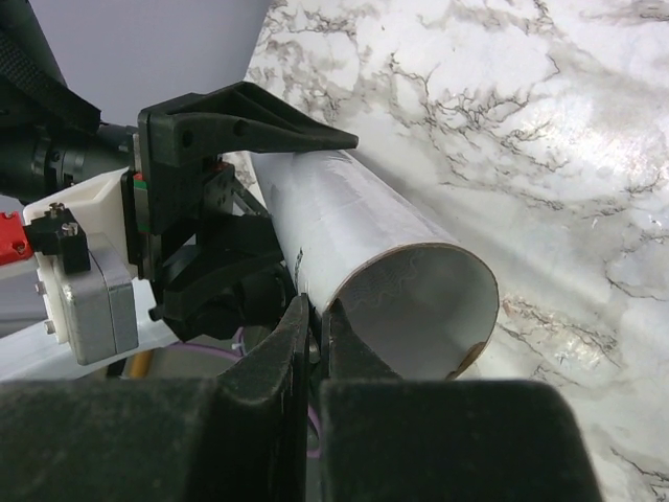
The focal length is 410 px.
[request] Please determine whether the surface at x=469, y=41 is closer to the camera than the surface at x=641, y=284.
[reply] no
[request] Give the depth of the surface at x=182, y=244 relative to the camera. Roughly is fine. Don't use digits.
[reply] twenty-four centimetres
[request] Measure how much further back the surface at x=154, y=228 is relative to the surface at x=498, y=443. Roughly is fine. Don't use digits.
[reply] seventeen centimetres
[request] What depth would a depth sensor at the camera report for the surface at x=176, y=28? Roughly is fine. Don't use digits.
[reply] fifty-three centimetres
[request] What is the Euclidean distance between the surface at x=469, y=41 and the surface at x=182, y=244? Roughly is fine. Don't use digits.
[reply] twenty-eight centimetres
